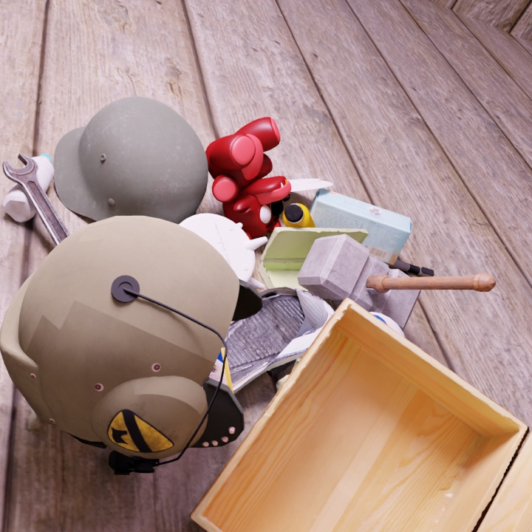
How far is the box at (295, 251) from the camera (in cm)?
107.0
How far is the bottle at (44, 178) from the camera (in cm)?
96.1
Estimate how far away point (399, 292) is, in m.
0.87
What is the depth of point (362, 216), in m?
1.16
